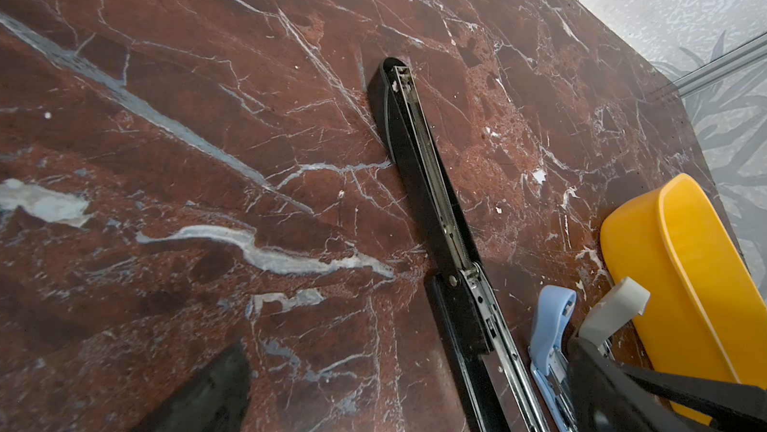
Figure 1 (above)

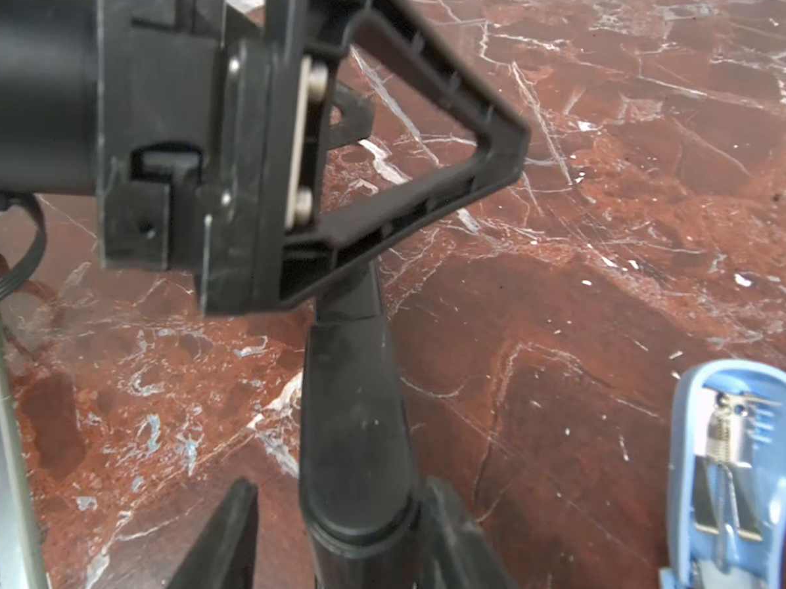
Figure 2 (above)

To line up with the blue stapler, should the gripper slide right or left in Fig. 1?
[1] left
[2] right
2
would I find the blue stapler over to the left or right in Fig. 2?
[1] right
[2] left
1
